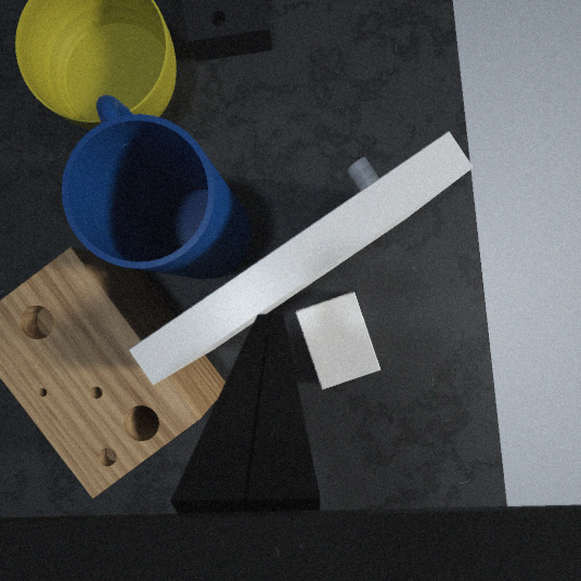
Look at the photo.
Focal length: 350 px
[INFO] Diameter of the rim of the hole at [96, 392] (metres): 0.007
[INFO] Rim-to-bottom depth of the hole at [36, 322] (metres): 0.011
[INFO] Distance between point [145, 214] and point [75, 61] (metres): 0.136
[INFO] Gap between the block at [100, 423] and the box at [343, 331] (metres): 0.069
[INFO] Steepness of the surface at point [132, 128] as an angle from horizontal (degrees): 90
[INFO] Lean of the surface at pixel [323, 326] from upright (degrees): 90
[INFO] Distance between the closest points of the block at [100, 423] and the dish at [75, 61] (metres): 0.085
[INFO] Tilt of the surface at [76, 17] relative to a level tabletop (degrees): 69
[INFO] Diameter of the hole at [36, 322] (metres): 0.019
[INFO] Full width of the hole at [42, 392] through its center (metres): 0.005
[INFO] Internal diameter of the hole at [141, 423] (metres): 0.021
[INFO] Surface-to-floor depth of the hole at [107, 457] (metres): 0.007
